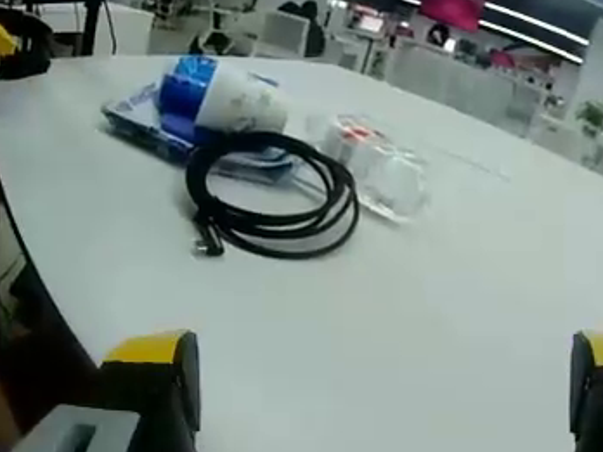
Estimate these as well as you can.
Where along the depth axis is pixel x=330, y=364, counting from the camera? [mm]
174 mm.
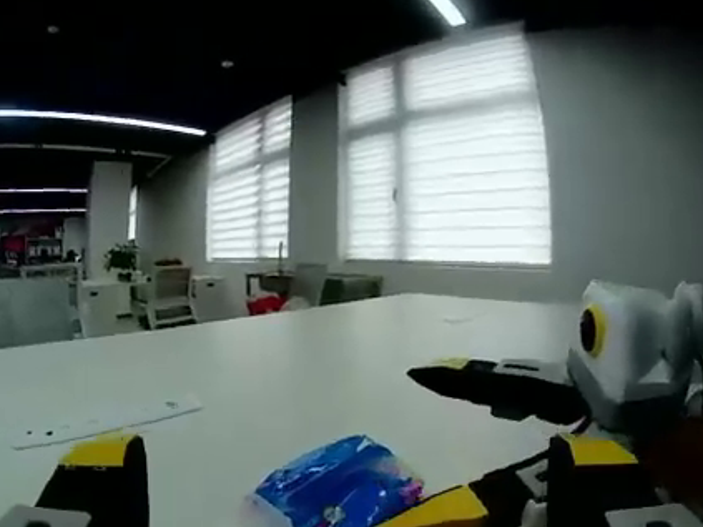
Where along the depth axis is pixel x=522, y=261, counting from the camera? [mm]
2027 mm.
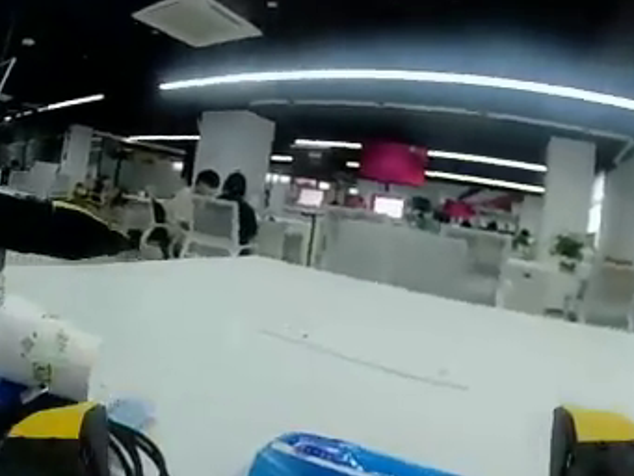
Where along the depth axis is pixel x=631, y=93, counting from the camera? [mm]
3081 mm.
